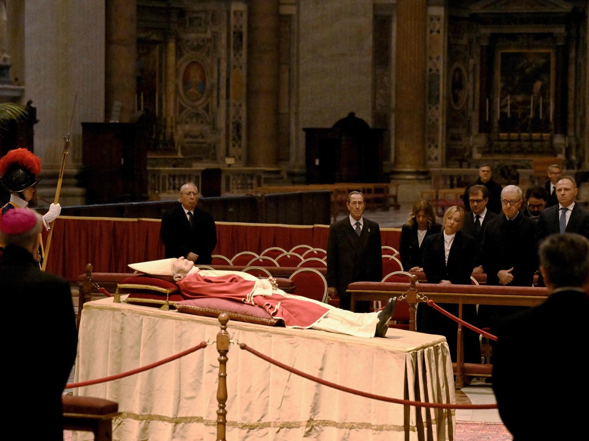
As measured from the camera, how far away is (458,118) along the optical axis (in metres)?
59.5

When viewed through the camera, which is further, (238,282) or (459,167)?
(459,167)

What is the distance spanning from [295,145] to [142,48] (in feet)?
17.2

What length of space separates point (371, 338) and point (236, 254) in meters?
14.0

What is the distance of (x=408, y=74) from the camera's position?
173 ft

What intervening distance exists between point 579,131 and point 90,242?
34.5 metres

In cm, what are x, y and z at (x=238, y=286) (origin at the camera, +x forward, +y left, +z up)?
(1196, 34, -40)

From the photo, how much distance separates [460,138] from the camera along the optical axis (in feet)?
195

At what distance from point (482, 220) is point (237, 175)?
36.6 metres

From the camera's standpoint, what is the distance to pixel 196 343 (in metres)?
11.6

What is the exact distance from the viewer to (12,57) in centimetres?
3822

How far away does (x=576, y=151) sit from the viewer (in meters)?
58.5

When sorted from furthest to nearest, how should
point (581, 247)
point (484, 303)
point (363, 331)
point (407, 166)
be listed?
point (407, 166)
point (484, 303)
point (363, 331)
point (581, 247)

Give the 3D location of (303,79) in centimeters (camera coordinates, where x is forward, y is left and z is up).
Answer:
(5650, -26, 399)

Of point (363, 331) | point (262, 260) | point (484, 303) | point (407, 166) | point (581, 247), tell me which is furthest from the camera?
point (407, 166)

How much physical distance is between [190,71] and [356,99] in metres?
5.31

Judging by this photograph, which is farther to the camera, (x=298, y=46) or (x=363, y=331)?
(x=298, y=46)

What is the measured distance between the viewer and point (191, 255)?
17.9 m

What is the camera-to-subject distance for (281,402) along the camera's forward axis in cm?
1127

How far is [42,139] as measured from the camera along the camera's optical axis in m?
38.7

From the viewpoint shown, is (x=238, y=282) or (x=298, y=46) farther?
(x=298, y=46)

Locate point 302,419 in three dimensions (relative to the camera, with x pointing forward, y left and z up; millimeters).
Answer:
(11172, -44, -1119)

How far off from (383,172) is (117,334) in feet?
141
